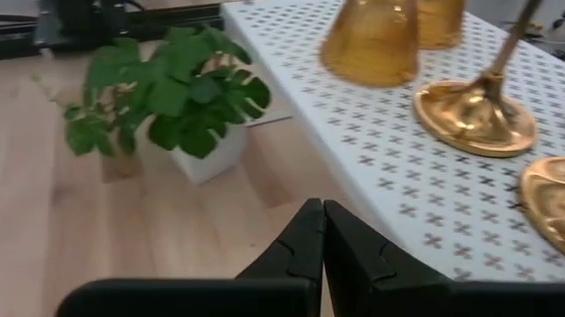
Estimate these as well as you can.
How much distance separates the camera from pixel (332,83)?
21 centimeters
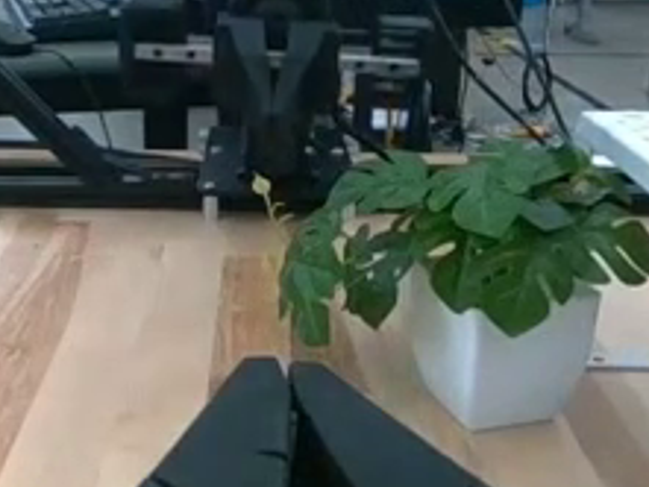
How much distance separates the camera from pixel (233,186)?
74 centimeters
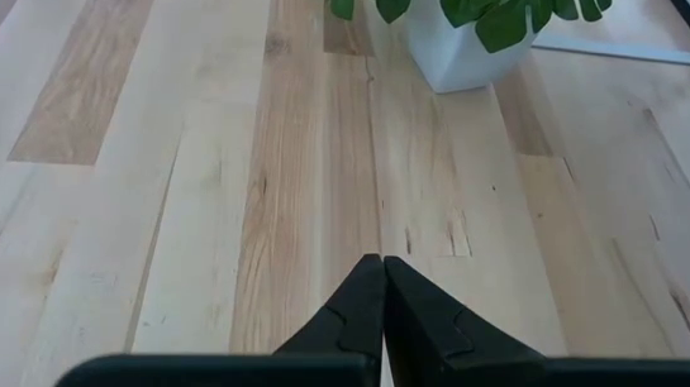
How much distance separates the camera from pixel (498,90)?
32 centimeters
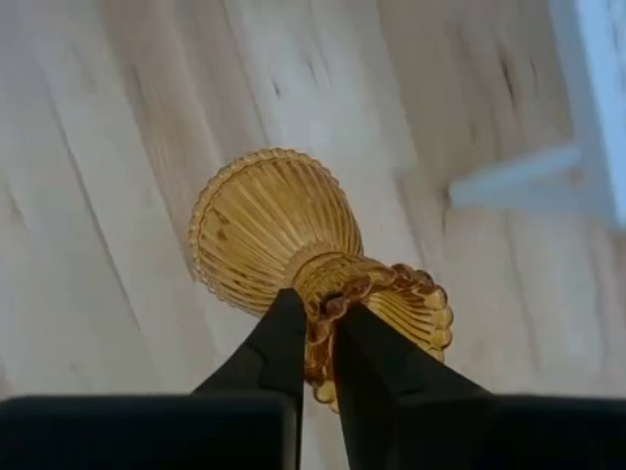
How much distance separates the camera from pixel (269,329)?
8 centimeters
